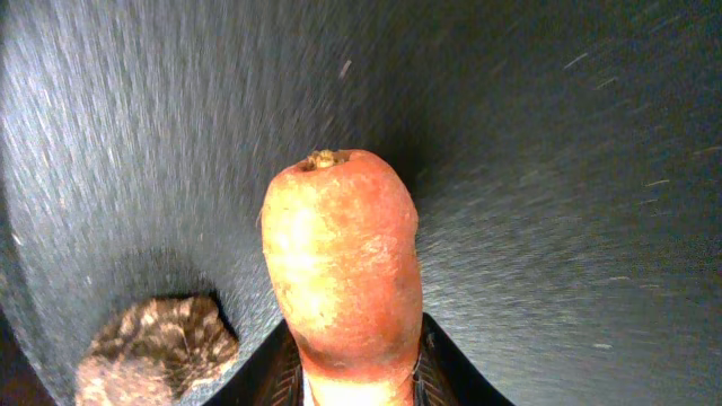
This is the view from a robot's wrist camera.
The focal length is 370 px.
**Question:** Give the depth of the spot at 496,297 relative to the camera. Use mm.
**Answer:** 116 mm or so.

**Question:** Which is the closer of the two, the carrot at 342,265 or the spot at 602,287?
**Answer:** The carrot at 342,265 is the nearer one.

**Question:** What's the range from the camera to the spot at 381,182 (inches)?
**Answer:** Estimated at 2.8 in.

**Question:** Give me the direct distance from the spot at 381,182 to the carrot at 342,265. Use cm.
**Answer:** Around 1.8 cm.

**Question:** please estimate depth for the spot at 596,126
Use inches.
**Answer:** That's 4.0 in.

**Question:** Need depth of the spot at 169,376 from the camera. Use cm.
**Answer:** The camera is 9.9 cm from the spot at 169,376.

